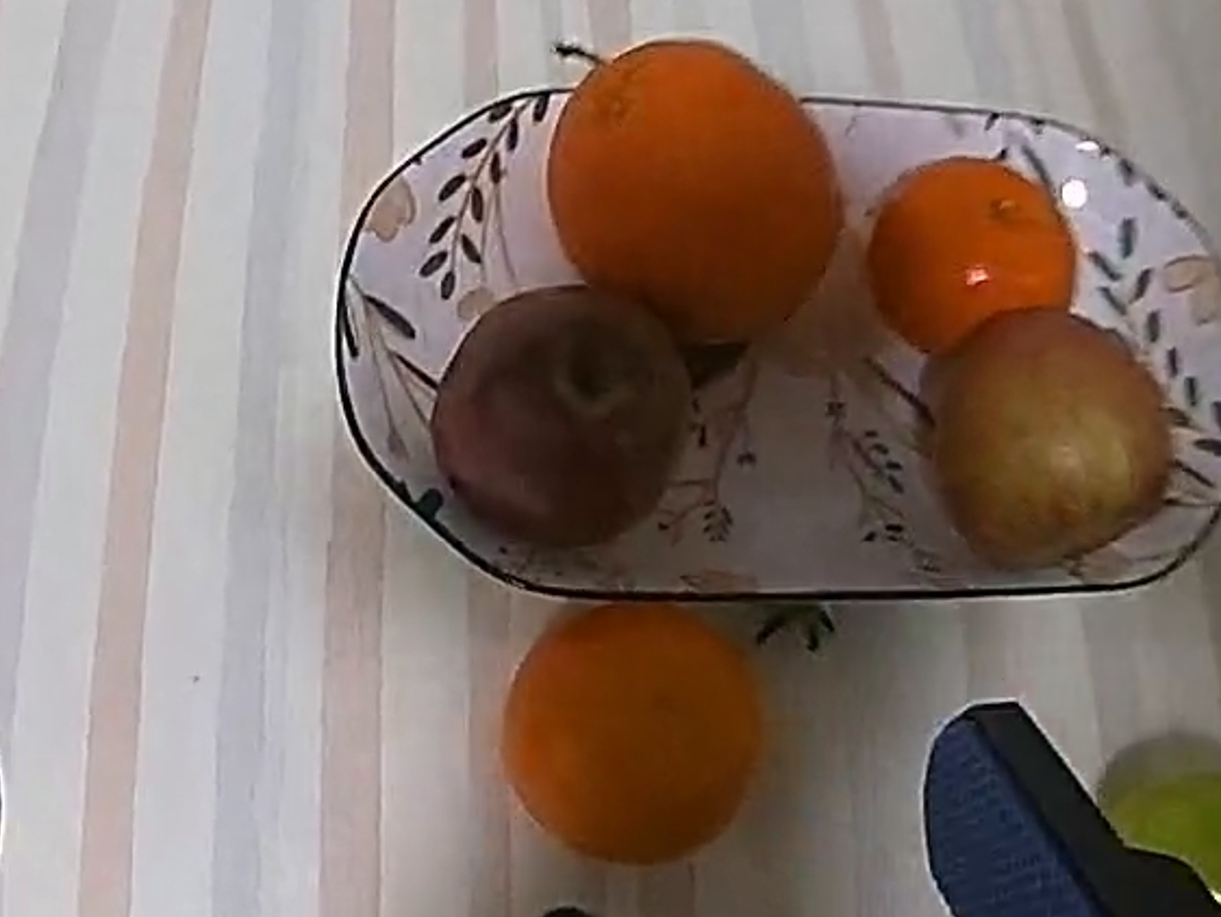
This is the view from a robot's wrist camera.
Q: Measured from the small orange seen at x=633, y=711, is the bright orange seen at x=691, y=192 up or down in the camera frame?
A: Up.
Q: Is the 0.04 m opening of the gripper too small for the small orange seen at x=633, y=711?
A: Yes.
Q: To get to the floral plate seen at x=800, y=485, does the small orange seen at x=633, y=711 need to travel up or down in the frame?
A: Up.
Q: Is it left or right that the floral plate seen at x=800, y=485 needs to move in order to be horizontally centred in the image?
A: Left.
